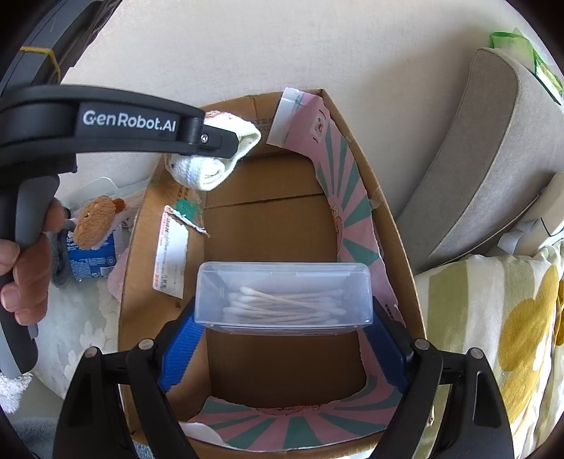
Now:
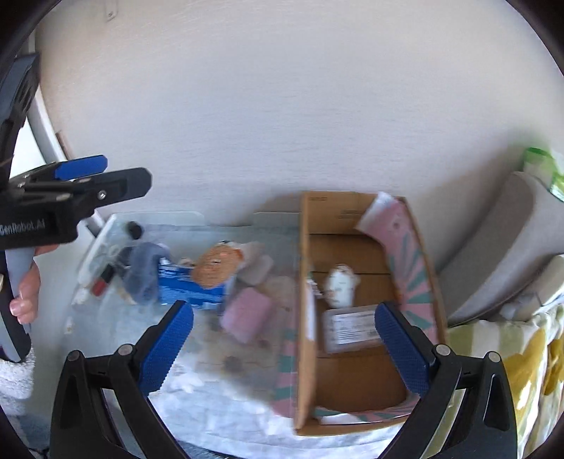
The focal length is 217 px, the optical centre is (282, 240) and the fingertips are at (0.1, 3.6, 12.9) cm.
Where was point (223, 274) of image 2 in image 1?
[95, 228]
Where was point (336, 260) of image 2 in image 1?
[248, 189]
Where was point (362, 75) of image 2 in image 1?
out of view
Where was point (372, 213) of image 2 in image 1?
[283, 118]
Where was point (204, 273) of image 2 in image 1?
[79, 231]
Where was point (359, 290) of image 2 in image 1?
[278, 220]
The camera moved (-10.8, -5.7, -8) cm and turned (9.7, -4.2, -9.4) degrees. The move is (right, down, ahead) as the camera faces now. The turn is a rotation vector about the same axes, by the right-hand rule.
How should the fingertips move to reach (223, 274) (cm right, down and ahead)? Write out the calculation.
Match in image 1: (95, 228)
Lens distortion: too large to triangulate
Estimated depth ≈ 26.1 cm
Right of the camera ≈ -7.3 cm
Down from the camera ≈ 4.3 cm
From the fingertips = (right, down, depth) − fingertips = (-7.3, 4.3, 26.1) − (0.1, 3.6, 12.9) = (-7.4, 0.7, 13.2) cm
Would closing now pinch that exact spot? no
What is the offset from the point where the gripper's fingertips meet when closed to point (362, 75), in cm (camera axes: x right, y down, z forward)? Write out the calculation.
Match in image 1: out of view, so can't triangulate
Estimated depth ≈ 19.1 cm
Right of the camera ≈ 9.6 cm
Down from the camera ≈ -19.8 cm
From the fingertips = (right, down, depth) − fingertips = (9.6, -19.8, 19.1) − (0.1, 3.6, 12.9) = (9.5, -23.4, 6.2) cm
Would closing now pinch that exact spot? no
